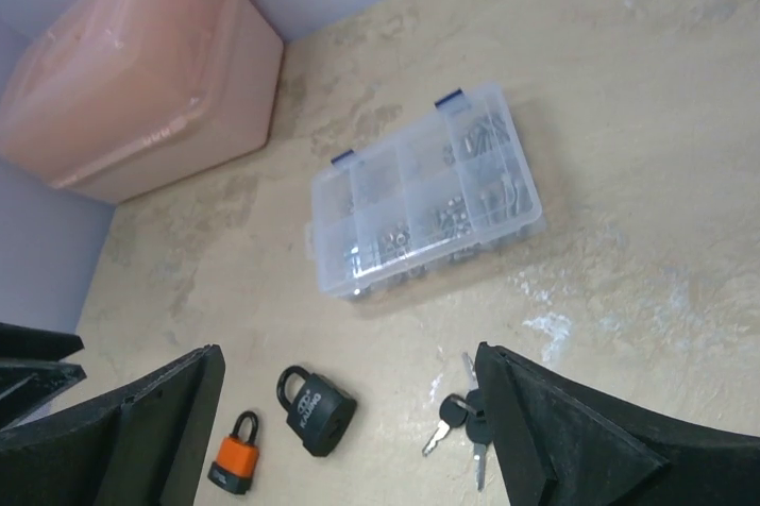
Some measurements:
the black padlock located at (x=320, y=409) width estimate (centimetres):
5.4
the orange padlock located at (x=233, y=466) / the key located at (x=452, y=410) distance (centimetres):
22.3
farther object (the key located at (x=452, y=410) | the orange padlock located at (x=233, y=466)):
orange padlock
